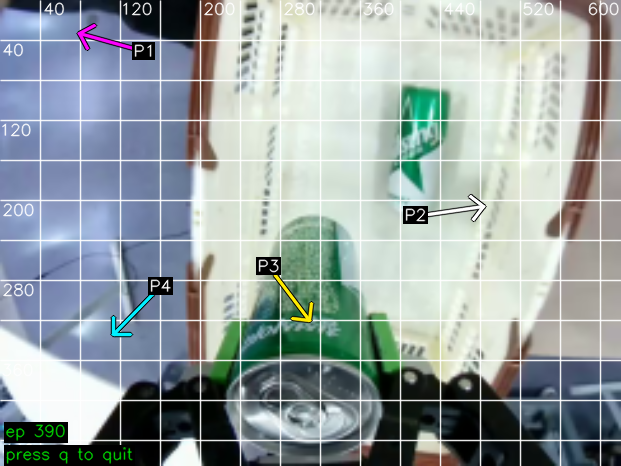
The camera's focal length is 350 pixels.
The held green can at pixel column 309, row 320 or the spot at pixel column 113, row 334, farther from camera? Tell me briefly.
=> The spot at pixel column 113, row 334 is more distant.
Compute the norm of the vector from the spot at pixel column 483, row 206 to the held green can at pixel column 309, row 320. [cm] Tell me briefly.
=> I'd say 31.8 cm.
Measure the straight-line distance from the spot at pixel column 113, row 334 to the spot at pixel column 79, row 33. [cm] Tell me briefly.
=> Just about 166.2 cm.
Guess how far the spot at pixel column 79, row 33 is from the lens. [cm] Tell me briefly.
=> I'd estimate 123.5 cm.
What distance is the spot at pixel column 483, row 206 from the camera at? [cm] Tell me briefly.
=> Maybe 35.8 cm.
